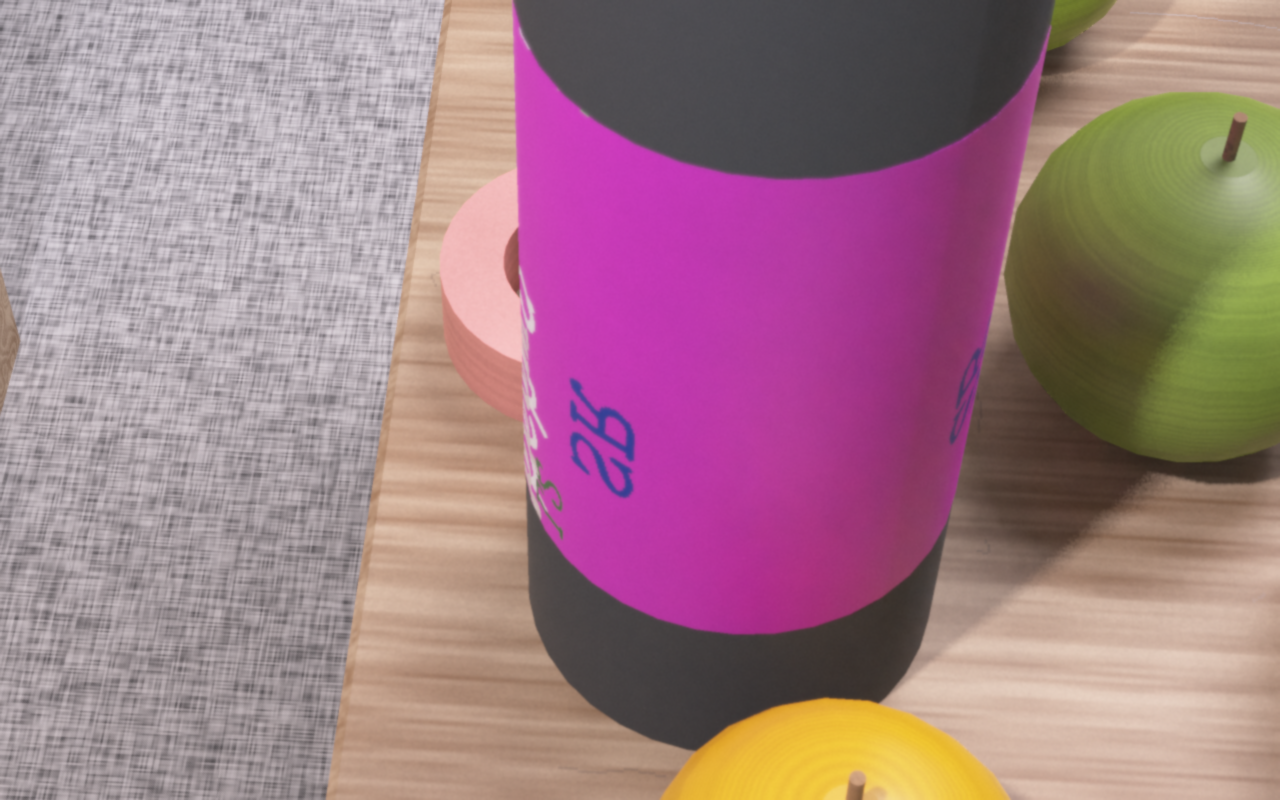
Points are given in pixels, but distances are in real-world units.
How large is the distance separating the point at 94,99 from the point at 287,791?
1.585ft

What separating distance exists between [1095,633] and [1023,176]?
0.381 ft

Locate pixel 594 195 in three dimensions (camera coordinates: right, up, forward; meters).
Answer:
(-0.006, 0.028, 0.344)

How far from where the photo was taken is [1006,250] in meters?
0.521

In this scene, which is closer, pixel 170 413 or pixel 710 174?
pixel 710 174

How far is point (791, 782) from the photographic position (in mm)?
376

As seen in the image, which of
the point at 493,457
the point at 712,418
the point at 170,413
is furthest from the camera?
the point at 170,413

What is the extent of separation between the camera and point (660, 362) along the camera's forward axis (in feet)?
1.190

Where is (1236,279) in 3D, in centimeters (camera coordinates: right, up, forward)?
(10.5, 2.1, 43.9)

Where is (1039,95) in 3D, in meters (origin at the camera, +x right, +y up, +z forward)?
(0.088, 0.067, 0.550)

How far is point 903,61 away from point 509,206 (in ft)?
0.644

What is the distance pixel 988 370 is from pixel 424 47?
1.033 m

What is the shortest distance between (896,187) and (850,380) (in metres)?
0.040

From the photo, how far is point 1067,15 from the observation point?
0.527 metres

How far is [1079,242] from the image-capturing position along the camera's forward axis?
450 millimetres

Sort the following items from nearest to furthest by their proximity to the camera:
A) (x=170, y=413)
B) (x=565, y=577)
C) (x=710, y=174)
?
(x=710, y=174)
(x=565, y=577)
(x=170, y=413)

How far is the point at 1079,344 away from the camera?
1.487 ft

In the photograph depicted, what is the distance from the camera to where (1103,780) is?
1.455 feet

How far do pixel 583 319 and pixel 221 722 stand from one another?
874 millimetres

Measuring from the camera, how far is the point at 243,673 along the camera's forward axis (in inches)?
48.04

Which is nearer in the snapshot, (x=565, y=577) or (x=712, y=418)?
(x=712, y=418)

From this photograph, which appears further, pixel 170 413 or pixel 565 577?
pixel 170 413

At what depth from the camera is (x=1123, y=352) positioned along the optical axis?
17.63 inches
